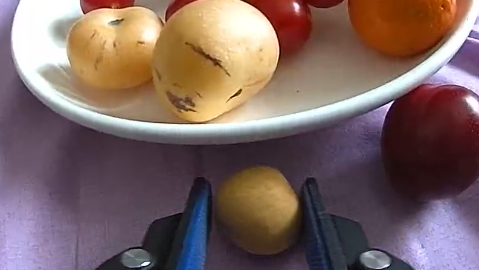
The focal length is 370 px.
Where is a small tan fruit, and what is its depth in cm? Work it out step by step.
Location: (258, 209)
Endpoints: (235, 173), (284, 251)
Span in the image = √((284 − 235)² + (251 − 173)²) = 92 px
Actual span ≈ 2.8 cm
Distance from the camera = focal length × actual span ÷ span in the image = 370 × 2.8 ÷ 92 = 11.3 cm
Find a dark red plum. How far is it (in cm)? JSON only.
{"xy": [438, 141], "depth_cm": 10.3}
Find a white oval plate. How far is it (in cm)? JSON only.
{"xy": [62, 100], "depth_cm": 12.1}
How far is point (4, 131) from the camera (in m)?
0.160
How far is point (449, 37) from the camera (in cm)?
12.7
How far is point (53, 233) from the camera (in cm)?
12.5
